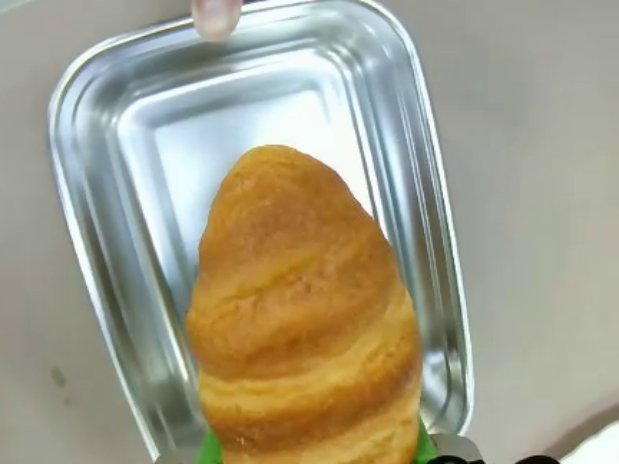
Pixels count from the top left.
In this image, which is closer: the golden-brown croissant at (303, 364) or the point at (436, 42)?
The golden-brown croissant at (303, 364)
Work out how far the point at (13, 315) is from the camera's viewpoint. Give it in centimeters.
21.3 cm
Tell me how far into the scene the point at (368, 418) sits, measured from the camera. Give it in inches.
4.0 in
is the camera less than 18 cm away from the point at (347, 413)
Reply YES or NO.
YES
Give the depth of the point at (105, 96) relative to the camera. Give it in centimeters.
17.8 cm
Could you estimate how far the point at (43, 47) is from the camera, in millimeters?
198 mm
